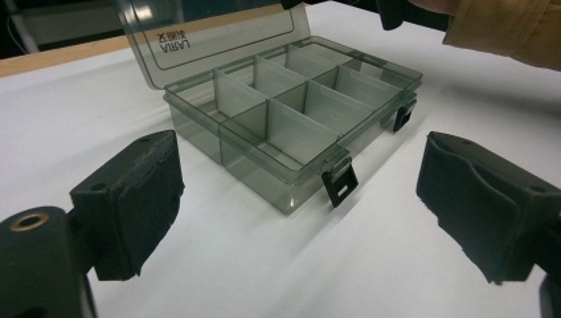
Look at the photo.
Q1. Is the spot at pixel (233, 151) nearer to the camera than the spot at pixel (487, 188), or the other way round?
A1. spot at pixel (487, 188)

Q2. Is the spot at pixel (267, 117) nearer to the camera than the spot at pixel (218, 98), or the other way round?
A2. spot at pixel (267, 117)

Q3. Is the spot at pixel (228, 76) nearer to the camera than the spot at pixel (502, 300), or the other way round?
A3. spot at pixel (502, 300)

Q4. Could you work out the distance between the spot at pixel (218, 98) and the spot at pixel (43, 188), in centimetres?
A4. 14.2

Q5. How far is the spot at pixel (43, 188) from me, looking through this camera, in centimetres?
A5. 18.5

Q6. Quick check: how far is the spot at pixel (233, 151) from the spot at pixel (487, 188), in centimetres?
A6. 14.7

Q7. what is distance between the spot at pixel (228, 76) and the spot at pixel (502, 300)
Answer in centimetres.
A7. 23.1

